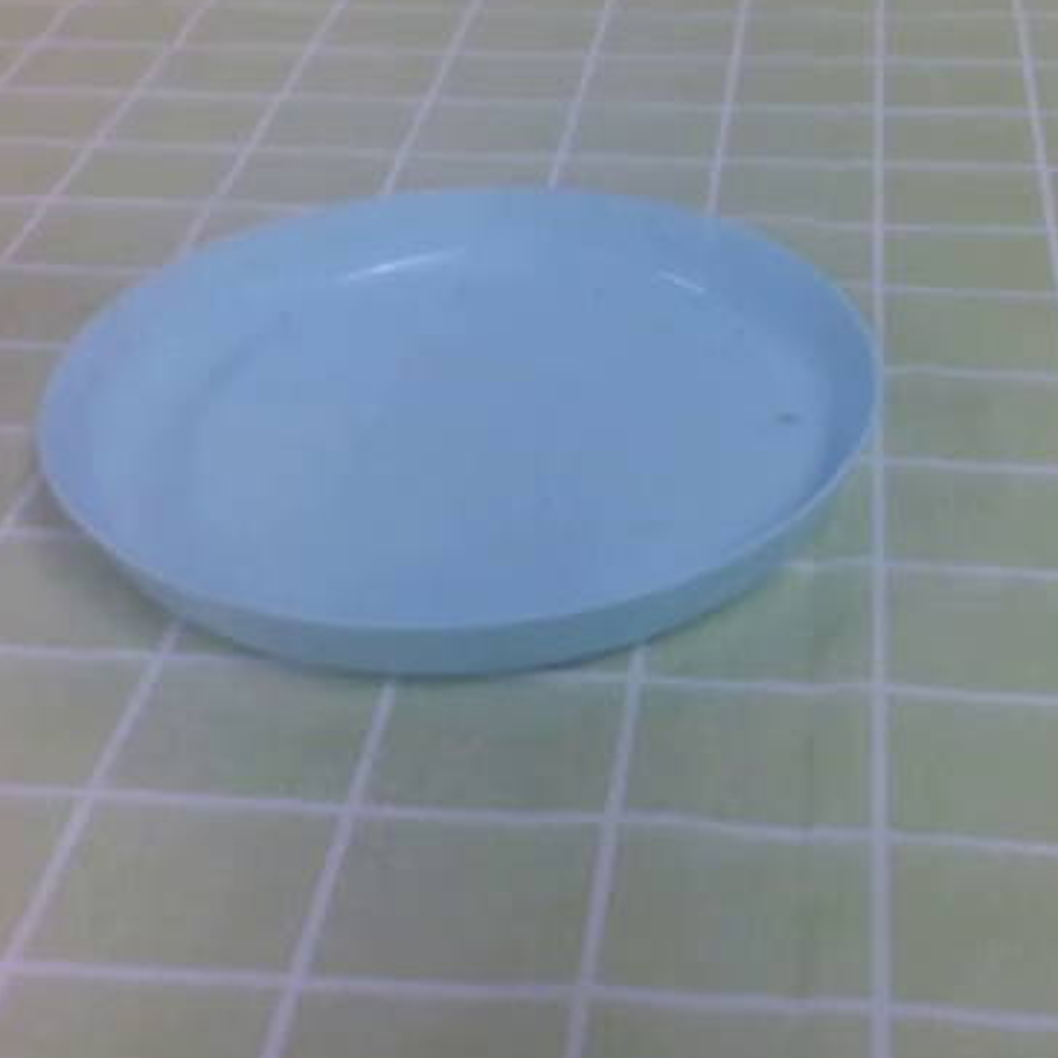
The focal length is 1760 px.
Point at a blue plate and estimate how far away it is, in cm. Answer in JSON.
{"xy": [454, 425], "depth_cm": 43.1}
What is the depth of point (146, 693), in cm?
35.9
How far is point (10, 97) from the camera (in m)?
0.596
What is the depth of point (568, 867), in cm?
32.0
